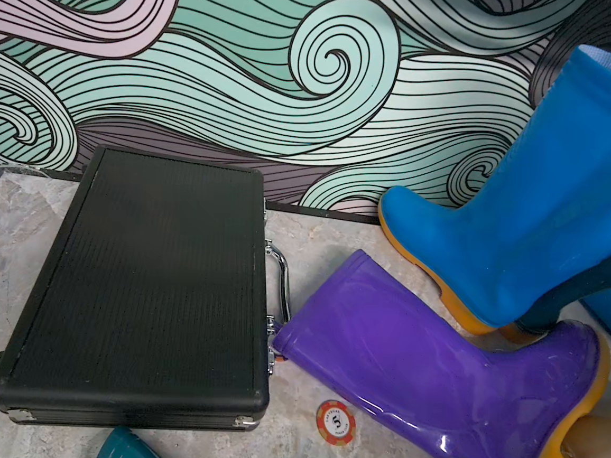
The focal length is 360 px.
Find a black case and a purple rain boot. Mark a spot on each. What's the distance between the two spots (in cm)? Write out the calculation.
Black case: pixel (138, 347), depth ≈ 28.9 cm
Purple rain boot: pixel (490, 408), depth ≈ 34.4 cm
Offset in the image plane ≈ 32.7 cm
Depth offset = 34.4 - 28.9 = 5.5 cm
Total distance = sqrt(offset in the image plane^2 + depth offset^2) = sqrt(32.7^2 + 5.5^2) = 33.2 cm
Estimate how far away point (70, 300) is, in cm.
29.9
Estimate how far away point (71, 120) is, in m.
0.453
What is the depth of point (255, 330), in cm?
32.0
